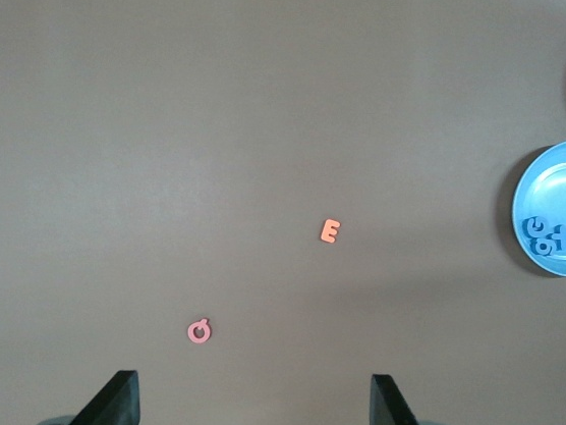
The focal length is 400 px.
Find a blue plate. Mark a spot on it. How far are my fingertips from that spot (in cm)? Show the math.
Where the fingertips would meet: at (255, 393), depth ~ 16.4 cm
Blue plate: at (558, 196), depth ~ 57.8 cm
Forward = object depth - fingertip depth = 57.8 - 16.4 = 41.4 cm
Right of the fingertips ~ 42.1 cm
Down from the fingertips ~ -13.3 cm
Distance = sqrt(forward**2 + right**2 + down**2) = sqrt(41.4**2 + 42.1**2 + (-13.3)**2) = 60.5 cm
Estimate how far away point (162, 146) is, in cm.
57.0
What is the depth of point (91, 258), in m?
0.582
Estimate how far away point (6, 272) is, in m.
0.582
